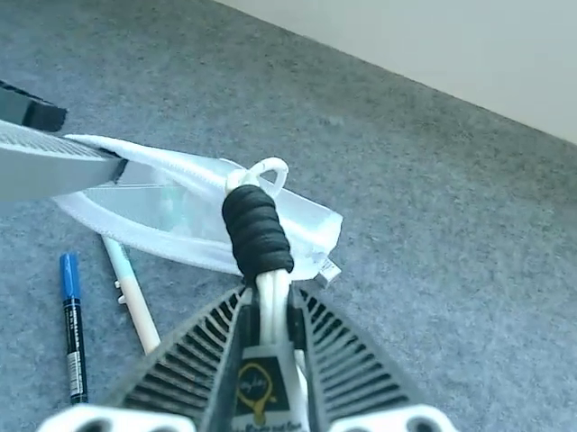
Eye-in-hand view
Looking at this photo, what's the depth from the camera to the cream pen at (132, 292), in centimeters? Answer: 30.1 cm
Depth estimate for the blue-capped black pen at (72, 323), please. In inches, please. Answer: 11.1 in
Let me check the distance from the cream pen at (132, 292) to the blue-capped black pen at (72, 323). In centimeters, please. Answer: 4.2 cm
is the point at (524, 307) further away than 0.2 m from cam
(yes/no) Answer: yes
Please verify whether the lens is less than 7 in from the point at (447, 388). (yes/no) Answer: no
